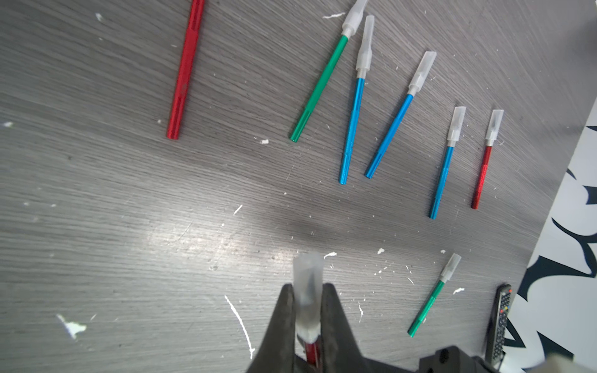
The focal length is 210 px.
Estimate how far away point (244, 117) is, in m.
0.161
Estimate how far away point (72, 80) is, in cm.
11.8
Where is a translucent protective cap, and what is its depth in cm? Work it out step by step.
Position in the image: (415, 86)
Endpoints: (411, 94), (432, 51)
Apparent size = √((432 − 411)² + (94 − 51)²) = 48 px
Physical size ≈ 4.9 cm
Distance from the camera = focal length × physical size ÷ apparent size = 210 × 4.9 ÷ 48 = 21.4 cm
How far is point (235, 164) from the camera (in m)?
0.165
